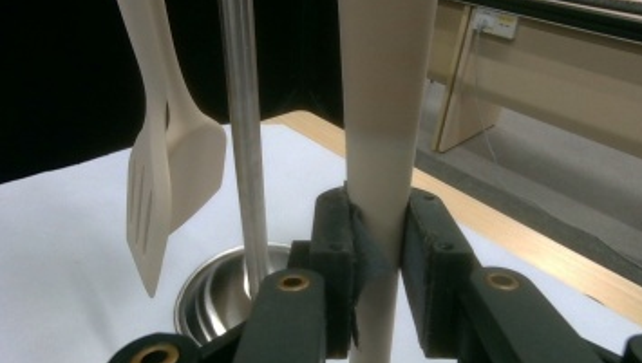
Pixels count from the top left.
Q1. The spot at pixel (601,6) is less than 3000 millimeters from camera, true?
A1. Yes

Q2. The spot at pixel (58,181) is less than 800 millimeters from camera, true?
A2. Yes

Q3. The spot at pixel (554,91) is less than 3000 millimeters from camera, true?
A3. Yes

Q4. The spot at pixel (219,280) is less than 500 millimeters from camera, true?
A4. Yes

